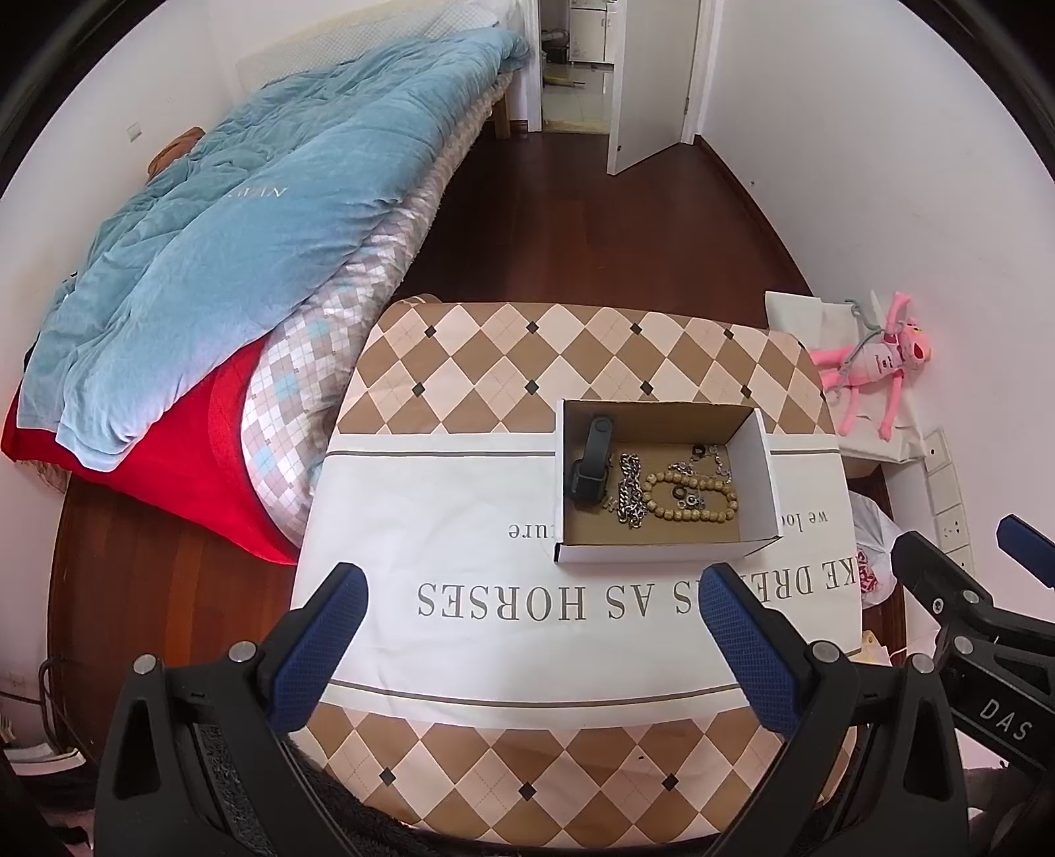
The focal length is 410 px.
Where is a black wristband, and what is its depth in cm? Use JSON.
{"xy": [590, 461], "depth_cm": 32.5}
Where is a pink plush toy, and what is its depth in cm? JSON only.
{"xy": [870, 362], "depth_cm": 64.5}
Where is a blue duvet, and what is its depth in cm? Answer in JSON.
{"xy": [231, 250], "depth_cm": 33.6}
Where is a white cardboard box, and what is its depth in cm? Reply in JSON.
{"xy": [757, 461], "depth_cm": 31.2}
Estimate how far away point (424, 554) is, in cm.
34.4
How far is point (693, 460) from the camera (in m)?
0.373
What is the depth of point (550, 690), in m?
0.289
